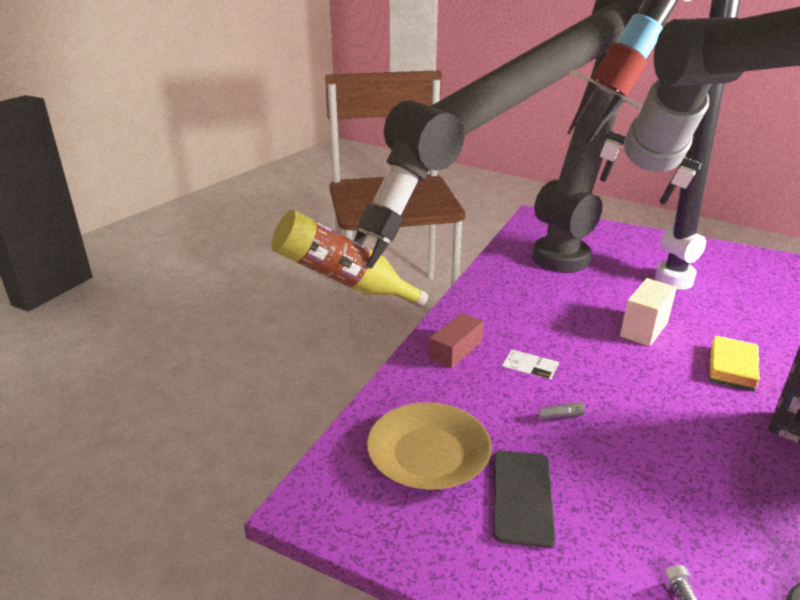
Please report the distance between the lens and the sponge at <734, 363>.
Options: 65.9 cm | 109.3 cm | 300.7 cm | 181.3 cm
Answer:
109.3 cm
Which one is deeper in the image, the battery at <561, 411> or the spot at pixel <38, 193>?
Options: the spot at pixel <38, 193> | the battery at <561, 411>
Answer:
the spot at pixel <38, 193>
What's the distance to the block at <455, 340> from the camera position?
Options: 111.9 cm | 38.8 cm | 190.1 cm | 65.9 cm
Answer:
111.9 cm
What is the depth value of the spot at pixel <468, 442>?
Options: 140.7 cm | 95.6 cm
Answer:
95.6 cm
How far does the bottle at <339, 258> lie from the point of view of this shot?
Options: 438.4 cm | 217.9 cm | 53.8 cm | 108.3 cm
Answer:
108.3 cm
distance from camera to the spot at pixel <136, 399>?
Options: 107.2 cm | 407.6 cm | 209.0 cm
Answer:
209.0 cm
